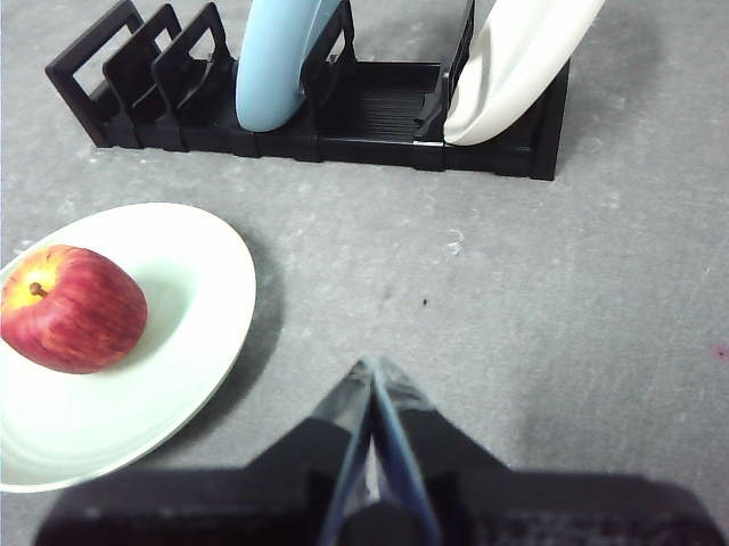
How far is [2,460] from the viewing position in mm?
277

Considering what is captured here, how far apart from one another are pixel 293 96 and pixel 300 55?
0.121 feet

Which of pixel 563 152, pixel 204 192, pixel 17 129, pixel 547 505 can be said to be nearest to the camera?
pixel 547 505

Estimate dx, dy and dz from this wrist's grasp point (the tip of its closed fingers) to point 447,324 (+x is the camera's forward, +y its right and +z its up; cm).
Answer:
(17.5, 4.4, -0.6)

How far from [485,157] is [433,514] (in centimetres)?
33.3

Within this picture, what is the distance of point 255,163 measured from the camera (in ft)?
1.418

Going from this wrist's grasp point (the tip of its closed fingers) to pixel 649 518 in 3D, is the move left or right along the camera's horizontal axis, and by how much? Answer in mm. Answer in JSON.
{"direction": "right", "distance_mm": 29}

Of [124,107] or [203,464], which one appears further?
[124,107]

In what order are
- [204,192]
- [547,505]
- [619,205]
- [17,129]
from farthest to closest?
[17,129] → [204,192] → [619,205] → [547,505]

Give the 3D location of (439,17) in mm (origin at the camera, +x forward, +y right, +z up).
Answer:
(534, 68, 264)

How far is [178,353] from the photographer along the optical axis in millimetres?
323

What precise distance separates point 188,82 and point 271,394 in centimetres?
30.8

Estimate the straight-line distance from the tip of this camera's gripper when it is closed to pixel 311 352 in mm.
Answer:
185

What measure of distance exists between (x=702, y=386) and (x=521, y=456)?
0.100 meters

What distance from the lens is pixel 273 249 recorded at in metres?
0.370

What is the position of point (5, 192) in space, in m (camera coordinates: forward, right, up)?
(0.459, -0.329, 0.071)

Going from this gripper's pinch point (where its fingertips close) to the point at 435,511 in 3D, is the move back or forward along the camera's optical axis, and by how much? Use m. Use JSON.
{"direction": "back", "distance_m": 0.065}

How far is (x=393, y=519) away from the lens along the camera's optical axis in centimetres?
8.9

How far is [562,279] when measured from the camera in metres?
0.316

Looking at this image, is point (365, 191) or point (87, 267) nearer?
point (87, 267)

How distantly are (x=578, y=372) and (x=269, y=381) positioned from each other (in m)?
0.174

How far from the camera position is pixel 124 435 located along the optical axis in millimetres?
293

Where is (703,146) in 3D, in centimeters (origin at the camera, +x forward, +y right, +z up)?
(36.4, 23.3, 8.9)

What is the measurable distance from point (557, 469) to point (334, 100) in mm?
330

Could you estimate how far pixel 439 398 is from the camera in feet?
0.925

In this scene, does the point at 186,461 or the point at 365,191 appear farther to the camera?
the point at 365,191

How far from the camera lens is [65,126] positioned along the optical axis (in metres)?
0.511
